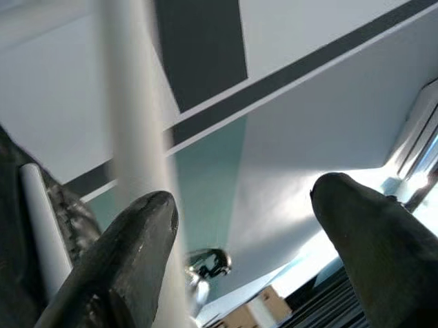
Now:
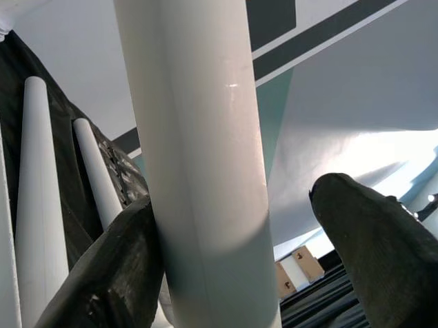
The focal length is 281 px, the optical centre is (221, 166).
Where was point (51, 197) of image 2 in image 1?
out of view
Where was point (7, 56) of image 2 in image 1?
out of view
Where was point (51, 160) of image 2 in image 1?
out of view
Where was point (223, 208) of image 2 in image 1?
hidden
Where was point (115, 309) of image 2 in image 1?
on the gripper
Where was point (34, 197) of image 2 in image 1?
out of view
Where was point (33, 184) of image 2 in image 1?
out of view
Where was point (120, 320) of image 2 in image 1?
on the gripper
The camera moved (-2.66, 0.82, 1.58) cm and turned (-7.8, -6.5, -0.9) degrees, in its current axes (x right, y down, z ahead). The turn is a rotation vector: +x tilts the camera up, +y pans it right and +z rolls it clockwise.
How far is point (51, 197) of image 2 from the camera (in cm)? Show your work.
Match in image 1: out of view, so can't triangulate
Estimated depth ≈ 24.9 cm
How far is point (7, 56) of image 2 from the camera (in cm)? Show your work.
Match in image 1: out of view, so can't triangulate
Estimated depth ≈ 39.7 cm
